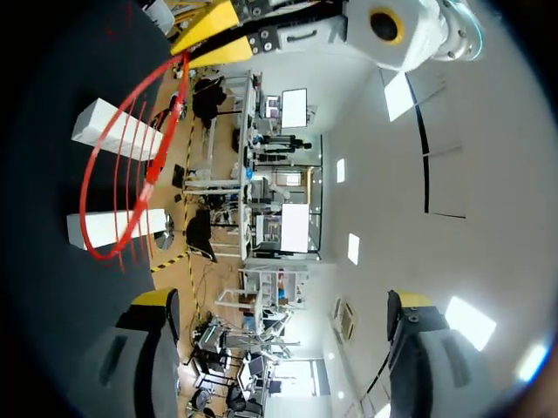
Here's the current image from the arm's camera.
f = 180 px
Check which of point (278, 61) and point (429, 227) is farther from the camera. Reply in plain English.
Point (278, 61), it's more distant.

Say which is nearer to the lens: point (377, 300) or point (307, 333). Reply in plain English.
Point (377, 300) is nearer the lens.

Could you estimate how far point (429, 158) is from the camera? Report lengths in feet. Round it. Reply in plain English.
It's roughly 4ft from the lens.

